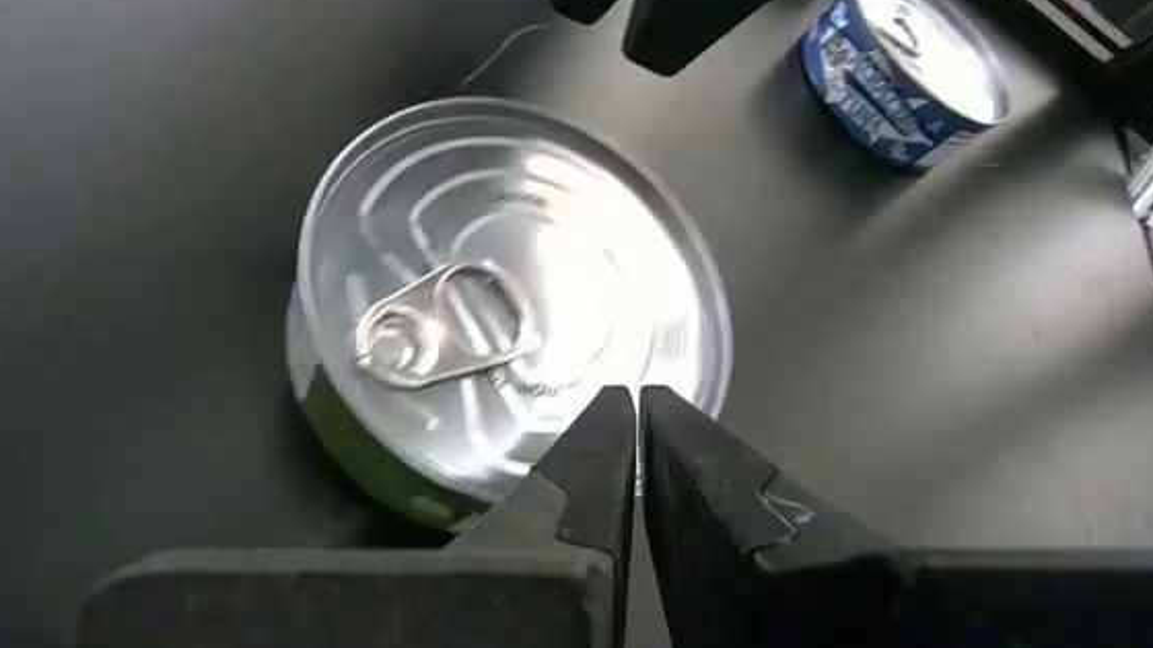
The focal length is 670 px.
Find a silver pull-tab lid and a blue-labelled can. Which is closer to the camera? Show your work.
Silver pull-tab lid: at (416, 352), depth ≈ 10.8 cm
Blue-labelled can: at (902, 64), depth ≈ 24.6 cm
Depths: 10.8 < 24.6
Closer to the camera: silver pull-tab lid
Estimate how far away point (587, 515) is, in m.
0.06
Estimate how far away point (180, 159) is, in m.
0.14
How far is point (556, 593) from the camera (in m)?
0.04
